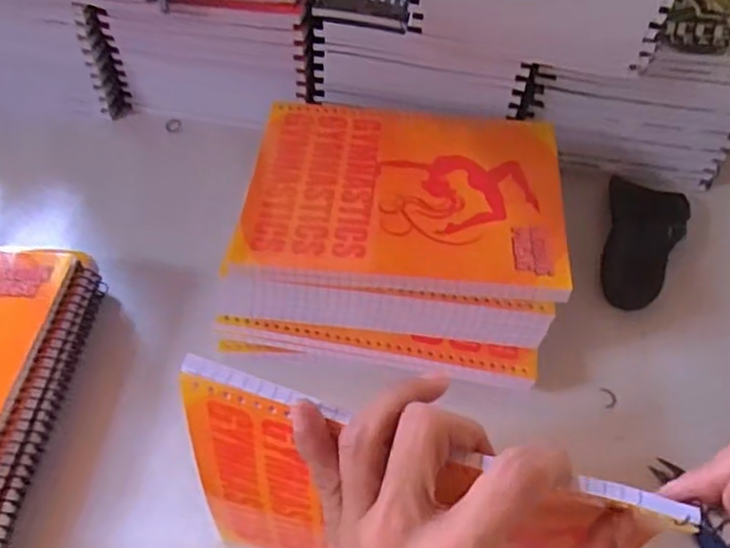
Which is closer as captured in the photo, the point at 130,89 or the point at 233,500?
the point at 233,500

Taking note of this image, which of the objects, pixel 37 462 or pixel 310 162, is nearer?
pixel 37 462

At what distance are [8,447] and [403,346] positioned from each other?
0.219 metres

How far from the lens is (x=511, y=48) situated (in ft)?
1.498

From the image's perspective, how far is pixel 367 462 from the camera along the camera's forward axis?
23.7cm

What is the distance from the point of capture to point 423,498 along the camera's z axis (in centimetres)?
23.0

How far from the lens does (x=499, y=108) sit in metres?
0.491

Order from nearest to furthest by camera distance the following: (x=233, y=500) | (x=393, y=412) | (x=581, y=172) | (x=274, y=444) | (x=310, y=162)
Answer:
1. (x=393, y=412)
2. (x=274, y=444)
3. (x=233, y=500)
4. (x=310, y=162)
5. (x=581, y=172)

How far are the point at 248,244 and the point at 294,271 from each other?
32mm

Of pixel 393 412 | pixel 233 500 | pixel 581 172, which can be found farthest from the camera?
pixel 581 172

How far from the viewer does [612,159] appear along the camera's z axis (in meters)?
0.512

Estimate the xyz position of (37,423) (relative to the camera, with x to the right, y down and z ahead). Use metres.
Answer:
(-0.181, 0.083, 0.393)

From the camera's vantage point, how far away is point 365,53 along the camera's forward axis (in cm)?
48.4

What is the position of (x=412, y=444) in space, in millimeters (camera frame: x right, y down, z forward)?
(17, 59, 233)

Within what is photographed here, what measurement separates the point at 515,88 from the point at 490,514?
1.096 ft

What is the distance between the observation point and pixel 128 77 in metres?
0.556

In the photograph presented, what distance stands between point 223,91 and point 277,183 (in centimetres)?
14.4

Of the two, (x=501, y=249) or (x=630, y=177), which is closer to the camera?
(x=501, y=249)

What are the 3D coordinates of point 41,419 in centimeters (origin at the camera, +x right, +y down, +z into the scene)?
(-18.1, 8.2, 39.6)

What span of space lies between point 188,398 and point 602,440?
24.9cm

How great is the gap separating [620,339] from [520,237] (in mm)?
106

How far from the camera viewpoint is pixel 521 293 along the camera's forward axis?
1.272 ft

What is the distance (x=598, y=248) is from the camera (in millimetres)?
474
